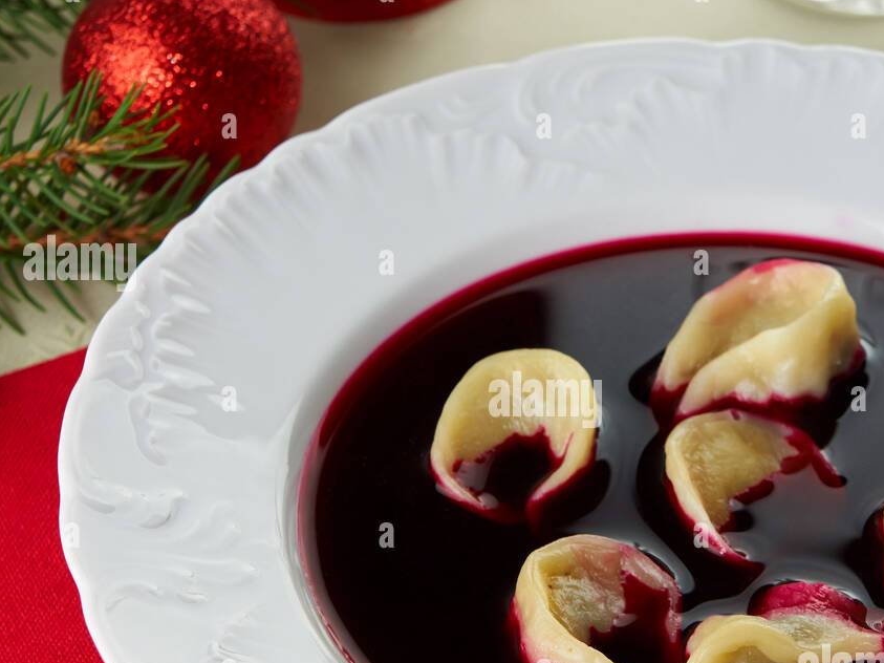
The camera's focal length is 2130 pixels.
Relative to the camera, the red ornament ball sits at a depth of 42.6 cm.
